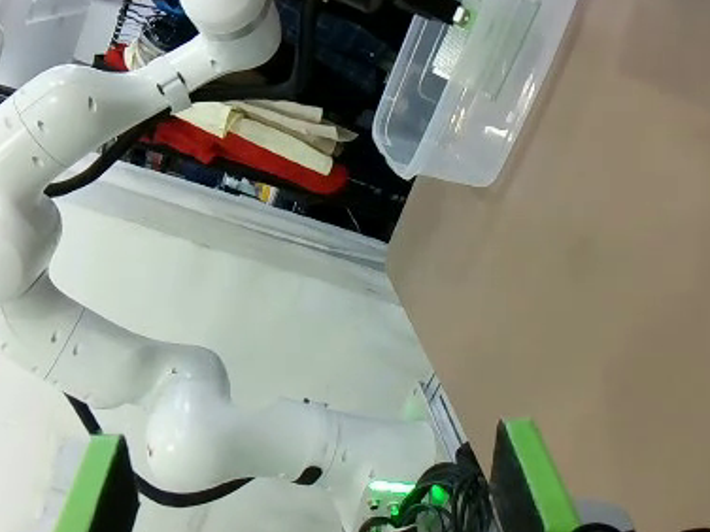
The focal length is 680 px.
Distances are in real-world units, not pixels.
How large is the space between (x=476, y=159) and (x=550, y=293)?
18.5 cm

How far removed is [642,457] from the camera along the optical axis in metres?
0.401

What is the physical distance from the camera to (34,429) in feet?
6.712

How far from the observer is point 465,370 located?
0.665 meters

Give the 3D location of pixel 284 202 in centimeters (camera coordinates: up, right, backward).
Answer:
(24.8, -27.6, -265.6)

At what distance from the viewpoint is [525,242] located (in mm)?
627

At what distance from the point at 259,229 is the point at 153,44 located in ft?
2.188

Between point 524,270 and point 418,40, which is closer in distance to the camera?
point 524,270

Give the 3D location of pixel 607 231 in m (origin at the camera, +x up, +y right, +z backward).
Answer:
(0.026, 0.199, -0.513)

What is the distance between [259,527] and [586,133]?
2.085 metres

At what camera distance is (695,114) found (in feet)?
1.446

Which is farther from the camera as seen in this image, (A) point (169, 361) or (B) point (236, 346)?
(B) point (236, 346)

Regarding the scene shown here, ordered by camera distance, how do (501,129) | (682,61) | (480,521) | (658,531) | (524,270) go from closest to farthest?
(658,531) → (682,61) → (524,270) → (501,129) → (480,521)

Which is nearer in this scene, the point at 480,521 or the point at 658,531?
the point at 658,531

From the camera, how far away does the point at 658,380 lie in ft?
1.350

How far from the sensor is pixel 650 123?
0.491 m

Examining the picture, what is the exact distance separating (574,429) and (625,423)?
0.183 feet

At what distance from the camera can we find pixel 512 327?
0.608 m

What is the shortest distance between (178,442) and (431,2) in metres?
0.585

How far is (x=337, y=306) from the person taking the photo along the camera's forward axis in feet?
6.587

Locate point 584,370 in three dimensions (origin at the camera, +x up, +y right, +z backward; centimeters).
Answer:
(-7.9, 17.3, -49.1)

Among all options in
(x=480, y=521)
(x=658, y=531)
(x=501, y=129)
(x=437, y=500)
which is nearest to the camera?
(x=658, y=531)

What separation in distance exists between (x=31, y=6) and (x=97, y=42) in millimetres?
1761
